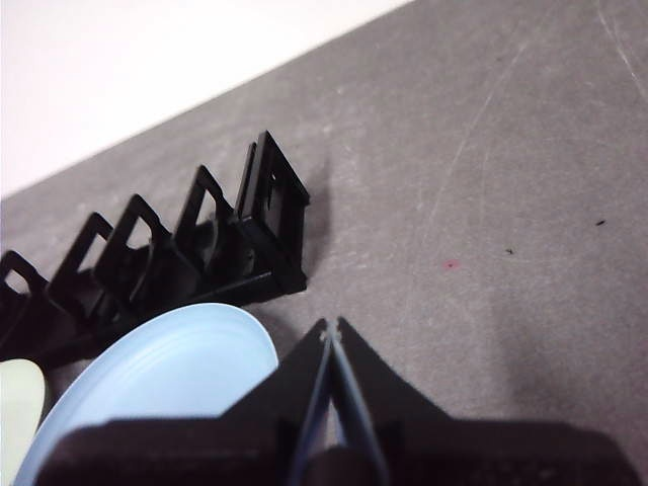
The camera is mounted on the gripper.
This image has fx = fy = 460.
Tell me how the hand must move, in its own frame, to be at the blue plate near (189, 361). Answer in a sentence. You'd move 10.5 centimeters left, 13.3 centimeters down and 16.8 centimeters forward.
